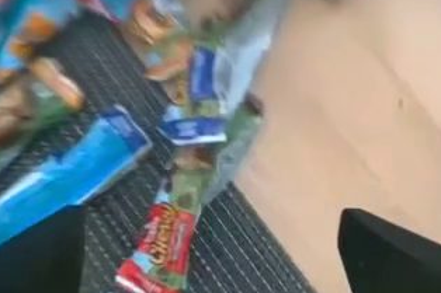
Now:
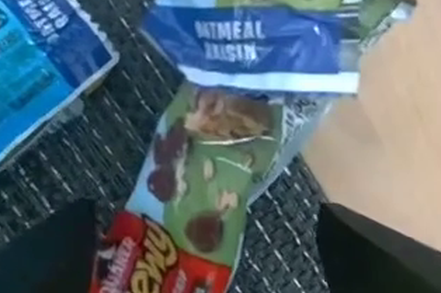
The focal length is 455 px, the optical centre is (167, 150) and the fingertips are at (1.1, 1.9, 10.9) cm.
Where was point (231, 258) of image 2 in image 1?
[195, 212]
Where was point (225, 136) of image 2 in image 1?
[191, 167]
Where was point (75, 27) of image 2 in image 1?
[134, 132]
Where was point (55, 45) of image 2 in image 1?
[127, 138]
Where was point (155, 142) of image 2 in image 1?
[165, 173]
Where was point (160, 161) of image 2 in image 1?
[167, 179]
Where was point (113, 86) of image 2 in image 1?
[149, 159]
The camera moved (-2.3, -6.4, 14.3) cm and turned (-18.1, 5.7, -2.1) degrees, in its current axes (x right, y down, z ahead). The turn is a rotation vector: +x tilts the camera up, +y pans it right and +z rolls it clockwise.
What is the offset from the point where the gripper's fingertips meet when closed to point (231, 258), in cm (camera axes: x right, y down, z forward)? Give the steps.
In image 1: (195, 212)
Lens distortion: small
Corrected for the turn = (195, 212) rotated by (18.1, -5.7, 2.1) degrees = (150, 67)
Shift in y = 67 − 258 = -191 px
Pixels from centre = 67 − 150 = -83 px
Depth = (focal length × move down − pixels from centre × move ahead) ÷ shift = (455 × (-6.4) − (-83) × 14.3) ÷ (-191) = (-2912 − (-1186.9)) ÷ (-191) = -1725.1 ÷ (-191) = 9.0 cm
Right of the camera = (x − centre x) × depth ÷ focal length = (231 − 167) × 9.0 ÷ 455 = 1.3 cm
Down from the camera = (y − centre y) × depth ÷ focal length = (258 − 150) × 9.0 ÷ 455 = 2.1 cm
From the fingertips = (right, down, depth) − fingertips = (1.3, 2.1, 9.0) − (1.1, 1.9, 10.9) = (0.2, 0.2, -1.9) cm
Between the fingers? yes
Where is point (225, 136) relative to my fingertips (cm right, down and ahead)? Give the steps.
In image 1: (191, 167)
Lens distortion: small
Corrected for the turn = (191, 167) rotated by (18.1, -5.7, 2.1) degrees = (147, 20)
Shift in y = 20 − 136 = -116 px
Pixels from centre = 20 − 150 = -130 px
Depth = (focal length × move down − pixels from centre × move ahead) ÷ shift = (455 × (-6.4) − (-130) × 14.3) ÷ (-116) = (-2912 − (-1859)) ÷ (-116) = -1053 ÷ (-116) = 9.1 cm
Right of the camera = (x − centre x) × depth ÷ focal length = (225 − 167) × 9.1 ÷ 455 = 1.2 cm
Down from the camera = (y − centre y) × depth ÷ focal length = (136 − 150) × 9.1 ÷ 455 = -0.3 cm
From the fingertips = (right, down, depth) − fingertips = (1.2, -0.3, 9.1) − (1.1, 1.9, 10.9) = (0.1, -2.2, -1.8) cm
Between the fingers? no
